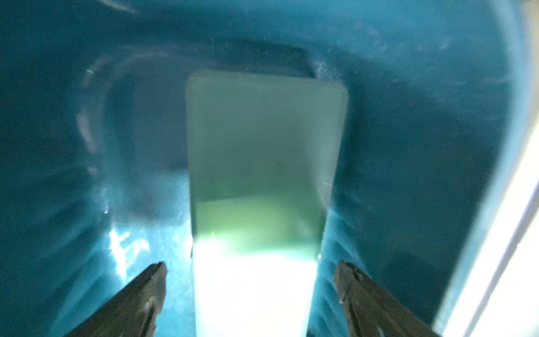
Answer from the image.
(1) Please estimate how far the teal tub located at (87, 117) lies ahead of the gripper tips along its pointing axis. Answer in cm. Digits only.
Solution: 3.0
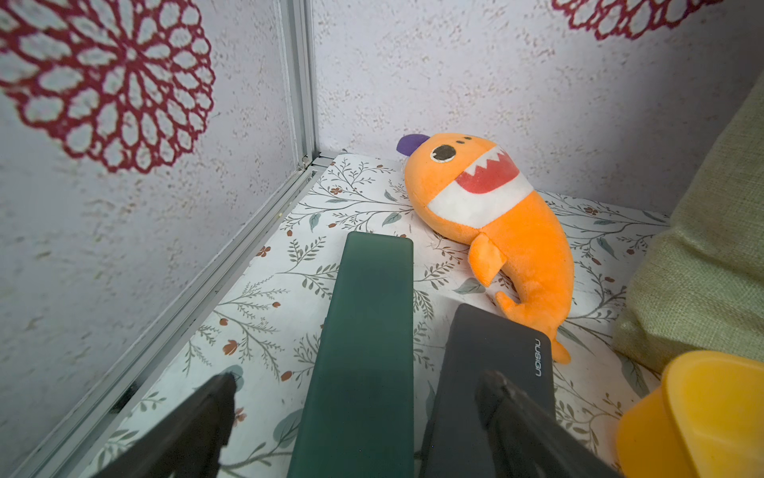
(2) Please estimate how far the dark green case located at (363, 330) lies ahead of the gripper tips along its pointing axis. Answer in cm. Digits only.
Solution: 8.5
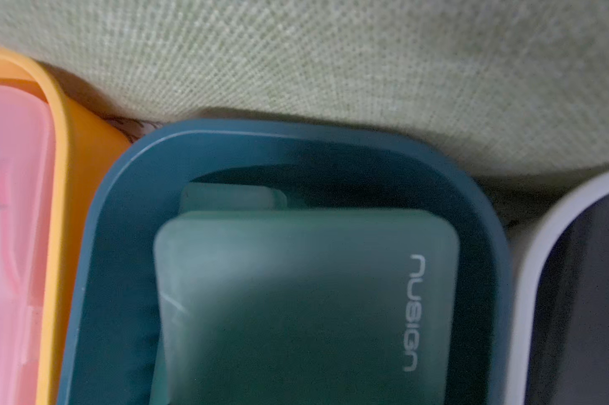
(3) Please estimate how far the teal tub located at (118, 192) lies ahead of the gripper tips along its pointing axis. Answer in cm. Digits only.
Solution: 5.6
